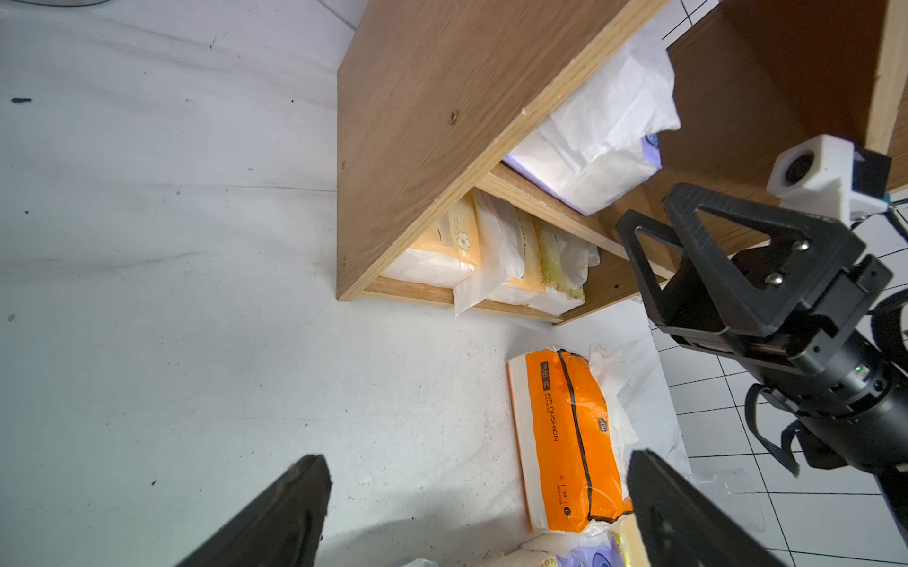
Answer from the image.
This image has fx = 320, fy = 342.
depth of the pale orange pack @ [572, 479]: 11.2 inches.
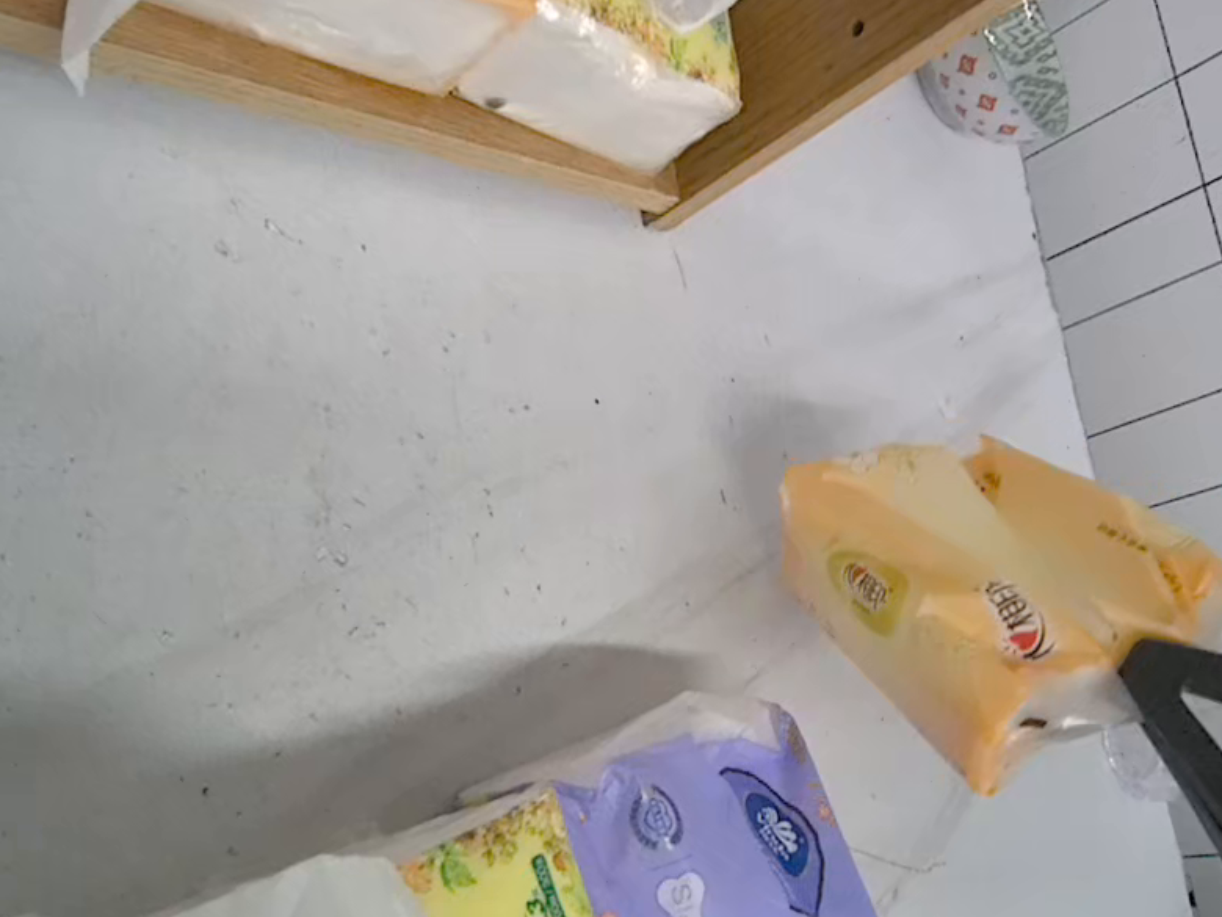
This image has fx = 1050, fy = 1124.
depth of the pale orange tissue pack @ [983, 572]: 12.0 inches.
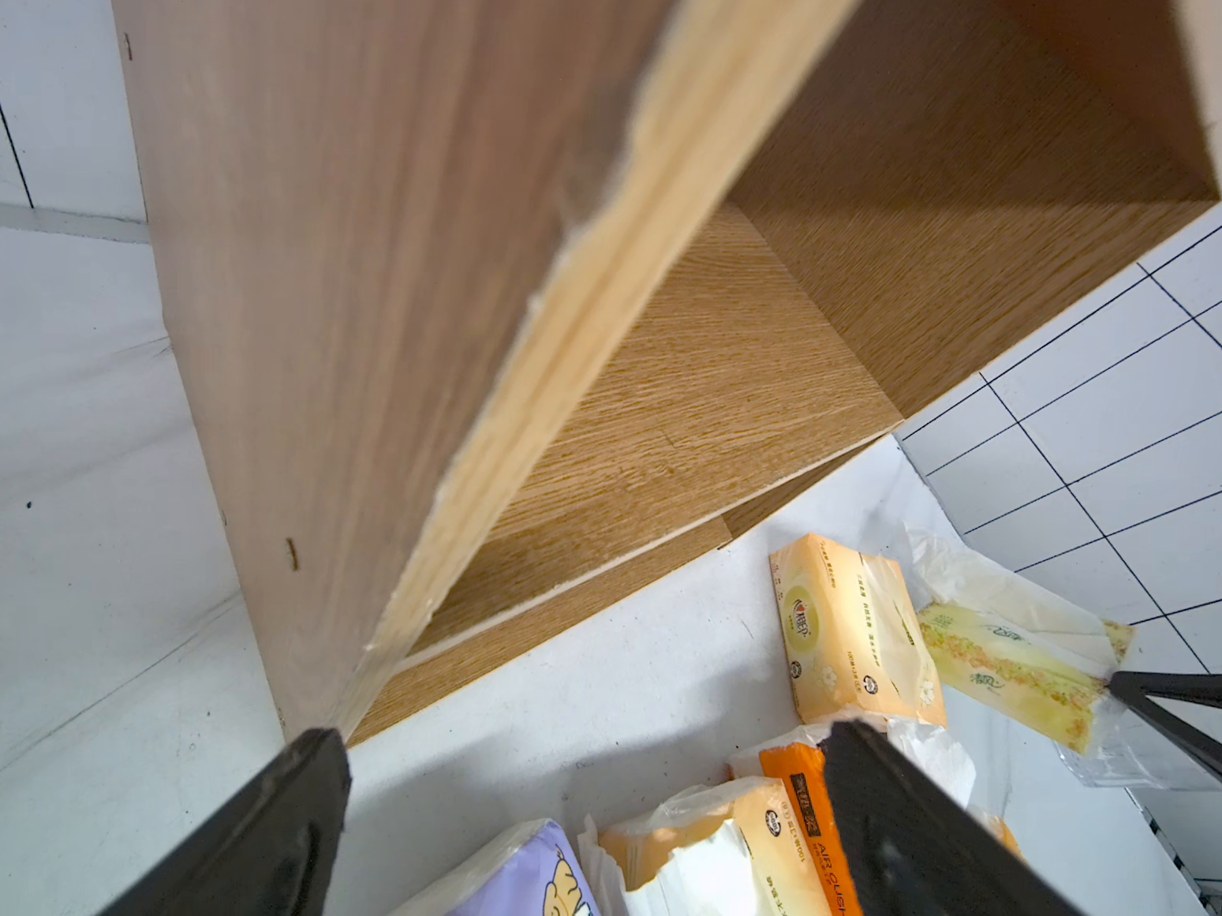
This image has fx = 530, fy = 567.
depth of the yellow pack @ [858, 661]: 13.8 inches.
